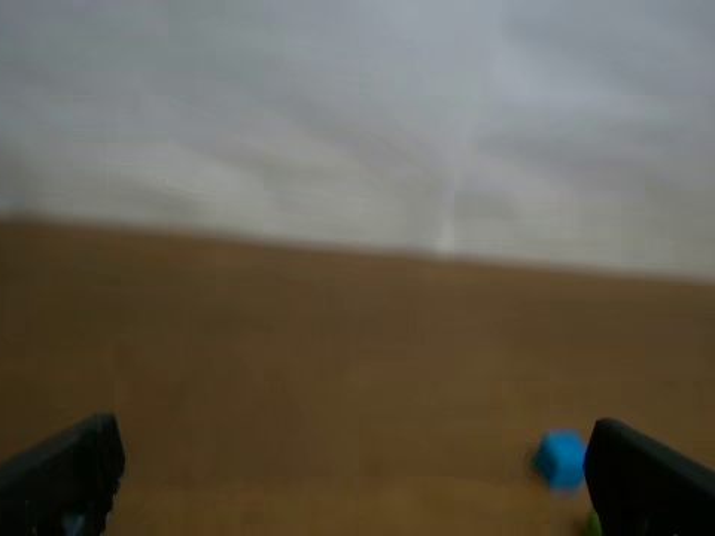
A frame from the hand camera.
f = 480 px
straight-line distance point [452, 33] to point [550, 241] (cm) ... 32.8
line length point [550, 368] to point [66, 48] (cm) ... 60.4
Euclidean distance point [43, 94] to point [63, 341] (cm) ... 30.3
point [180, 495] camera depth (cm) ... 29.1
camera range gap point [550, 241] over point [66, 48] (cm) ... 20.5
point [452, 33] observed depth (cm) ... 55.7
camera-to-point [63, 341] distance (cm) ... 39.0
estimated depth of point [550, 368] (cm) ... 48.2
